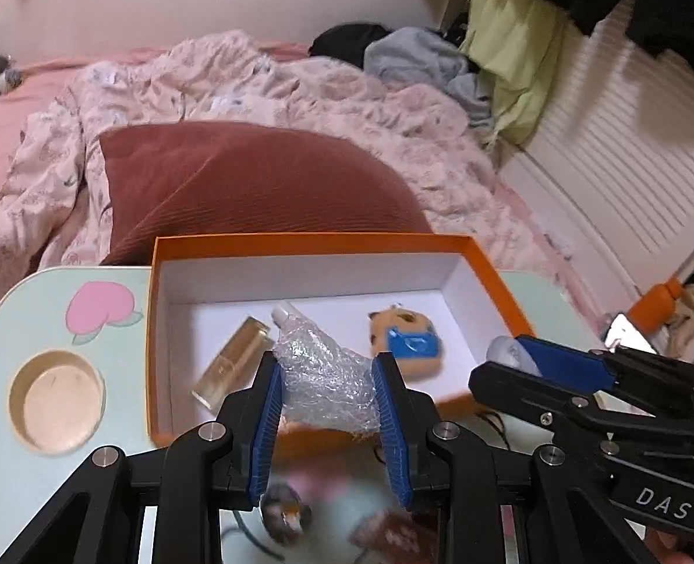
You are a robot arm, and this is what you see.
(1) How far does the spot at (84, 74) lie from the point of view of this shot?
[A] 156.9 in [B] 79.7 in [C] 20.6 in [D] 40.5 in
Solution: [C] 20.6 in
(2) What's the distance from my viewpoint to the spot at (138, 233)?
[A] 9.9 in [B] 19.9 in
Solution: [A] 9.9 in
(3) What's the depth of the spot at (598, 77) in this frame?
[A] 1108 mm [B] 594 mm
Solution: [B] 594 mm
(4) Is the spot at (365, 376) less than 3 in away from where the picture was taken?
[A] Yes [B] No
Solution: [B] No
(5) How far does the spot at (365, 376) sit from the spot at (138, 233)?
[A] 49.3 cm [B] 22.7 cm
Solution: [B] 22.7 cm
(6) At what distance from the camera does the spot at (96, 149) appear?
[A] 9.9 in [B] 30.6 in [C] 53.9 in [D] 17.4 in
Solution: [D] 17.4 in
